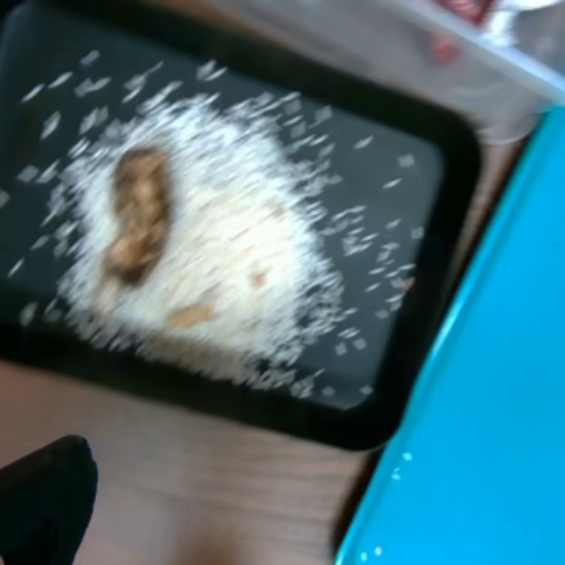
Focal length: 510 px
For the arm to point straight at the small brown food scrap located at 142,187, its up/down shift in the gripper's own frame is 0.003 metres up.
The side-to-side move that centers the gripper on the small brown food scrap located at 142,187 is 0.099 metres left.
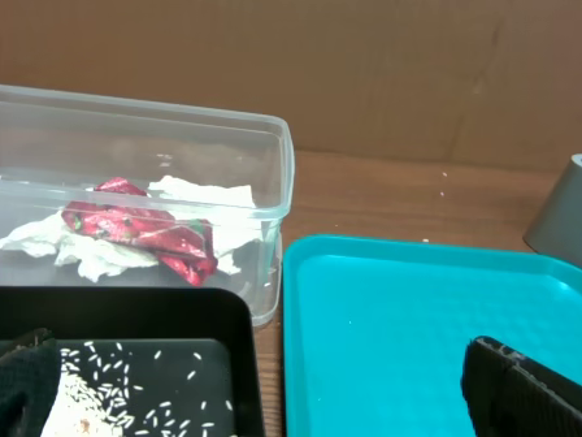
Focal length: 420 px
The side-to-side move that centers the gripper on the black tray located at 179,321 is 0.058 metres left.
